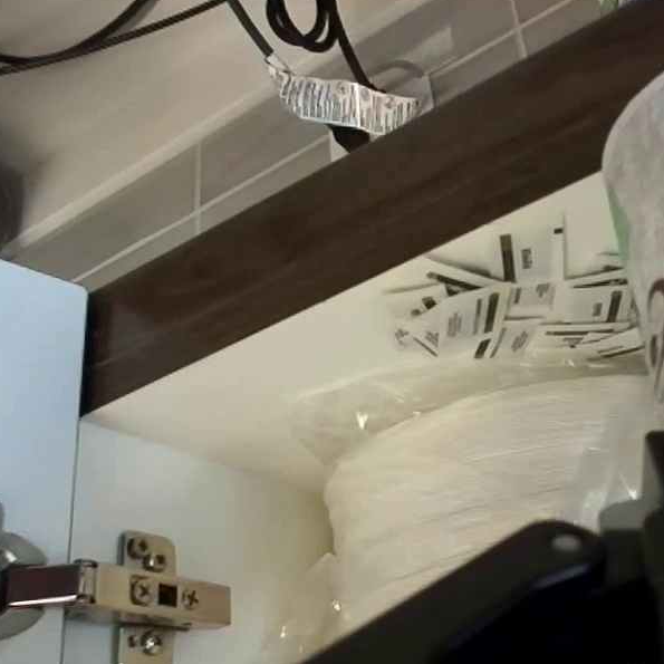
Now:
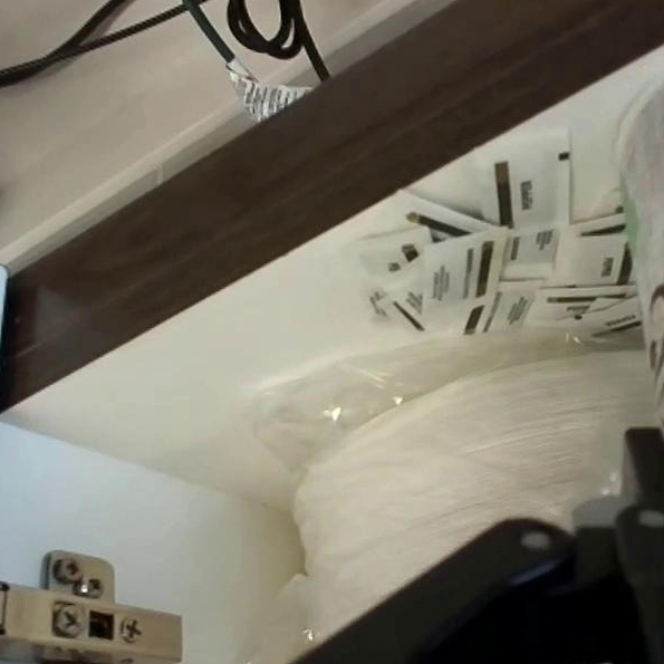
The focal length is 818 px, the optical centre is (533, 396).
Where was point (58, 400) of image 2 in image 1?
[133, 403]
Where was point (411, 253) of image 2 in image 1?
[429, 303]
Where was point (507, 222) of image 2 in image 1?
[510, 278]
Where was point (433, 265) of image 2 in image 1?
[448, 311]
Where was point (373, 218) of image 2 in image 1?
[399, 275]
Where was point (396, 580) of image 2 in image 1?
[411, 566]
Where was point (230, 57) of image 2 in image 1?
[268, 51]
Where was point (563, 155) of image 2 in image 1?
[557, 230]
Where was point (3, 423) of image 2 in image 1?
[88, 423]
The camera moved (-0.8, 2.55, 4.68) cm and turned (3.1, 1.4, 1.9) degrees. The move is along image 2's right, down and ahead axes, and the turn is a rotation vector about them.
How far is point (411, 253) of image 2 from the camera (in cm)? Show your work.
Same point in image 1: (429, 303)
Lens distortion: small
Corrected for the turn = (429, 303) rotated by (-3.1, -1.4, -1.9) degrees = (407, 351)
Parallax in y = 351 − 253 = 98 px
Pixels from centre = 351 − 396 = -45 px
Depth = (focal length × move down − pixels from centre × move ahead) ÷ parallax = (818 × 2.55 − (-45) × 4.68) ÷ 98 = (2085.9 − (-210.6)) ÷ 98 = 2296.5 ÷ 98 = 23.4 cm
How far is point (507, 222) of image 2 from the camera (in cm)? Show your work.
Same point in image 1: (510, 278)
Lens distortion: small
Corrected for the turn = (510, 278) rotated by (-3.1, -1.4, -1.9) degrees = (487, 324)
Parallax in y = 324 − 222 = 102 px
Pixels from centre = 324 − 396 = -72 px
Depth = (focal length × move down − pixels from centre × move ahead) ÷ parallax = (818 × 2.55 − (-72) × 4.68) ÷ 102 = (2085.9 − (-336.96)) ÷ 102 = 2422.86 ÷ 102 = 23.8 cm
